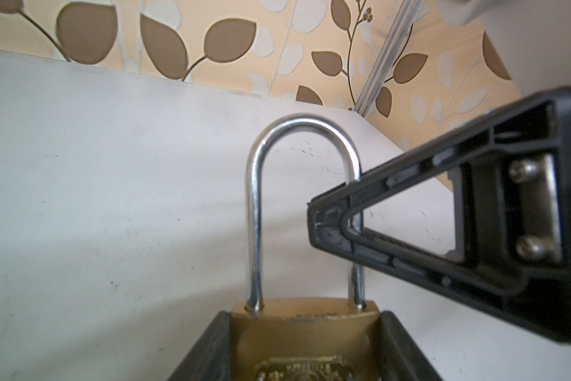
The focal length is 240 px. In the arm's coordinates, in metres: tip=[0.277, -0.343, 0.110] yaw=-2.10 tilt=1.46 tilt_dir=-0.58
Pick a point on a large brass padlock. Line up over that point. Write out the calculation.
Large brass padlock: pixel (297, 378)
Spot straight below the gripper: below the picture
Gap right in the picture ≈ -0.005 m
Gap up in the picture ≈ -0.019 m, ignoring height (the point only appears above the landing spot because of the viewpoint)
Picture right, in the arm's axes = (cos(yaw), sin(yaw)) = (cos(-2.10), sin(-2.10)) = (-0.505, -0.863)
Picture up, in the arm's axes = (-sin(yaw), cos(yaw)) = (0.863, -0.505)
Move = gap right × picture right + gap up × picture up = -0.005 × (-0.505, -0.863) + (-0.019) × (0.863, -0.505) = (-0.014, 0.014) m
Target = tip + move = (0.277, -0.343) + (-0.014, 0.014) = (0.263, -0.329) m
Distance to move = √((-0.014)² + 0.014²) = 0.01980 m
Lined up to begin with (within 0.02 m)? 0.01980 < 0.02, so yes
